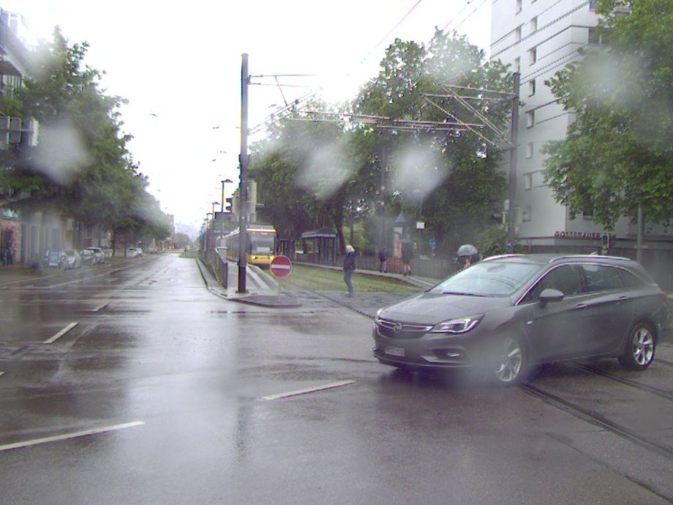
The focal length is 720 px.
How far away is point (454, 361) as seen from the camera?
8.42 meters

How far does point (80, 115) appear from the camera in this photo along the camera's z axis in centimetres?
3944

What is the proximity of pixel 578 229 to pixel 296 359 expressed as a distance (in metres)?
44.5

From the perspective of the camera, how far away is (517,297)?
858 centimetres

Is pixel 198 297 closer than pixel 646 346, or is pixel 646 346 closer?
pixel 646 346

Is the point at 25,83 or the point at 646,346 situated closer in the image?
the point at 646,346

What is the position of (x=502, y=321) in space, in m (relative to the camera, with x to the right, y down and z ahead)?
(1.87, 0.76, 8.27)

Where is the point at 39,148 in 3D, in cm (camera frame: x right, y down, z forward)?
(-1668, -561, 3966)

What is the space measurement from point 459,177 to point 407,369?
57.7 m

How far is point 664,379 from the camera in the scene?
885 cm

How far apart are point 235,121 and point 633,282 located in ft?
66.7

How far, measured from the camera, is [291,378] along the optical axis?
1980 centimetres

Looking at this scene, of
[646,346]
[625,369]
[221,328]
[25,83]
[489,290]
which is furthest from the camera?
[25,83]

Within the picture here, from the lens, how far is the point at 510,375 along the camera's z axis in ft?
28.0

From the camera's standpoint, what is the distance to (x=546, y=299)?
8769mm

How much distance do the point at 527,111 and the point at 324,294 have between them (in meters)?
52.6

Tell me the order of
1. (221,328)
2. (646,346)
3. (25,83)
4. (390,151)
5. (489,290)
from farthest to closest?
(390,151)
(25,83)
(221,328)
(646,346)
(489,290)

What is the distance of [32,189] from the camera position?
4066 cm

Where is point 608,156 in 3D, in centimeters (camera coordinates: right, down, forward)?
(1666, -563, 4527)

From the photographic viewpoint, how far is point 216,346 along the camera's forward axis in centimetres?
1939

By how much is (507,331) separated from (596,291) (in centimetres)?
170

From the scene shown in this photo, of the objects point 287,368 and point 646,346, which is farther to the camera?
point 287,368

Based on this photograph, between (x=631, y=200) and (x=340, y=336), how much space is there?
1611 inches
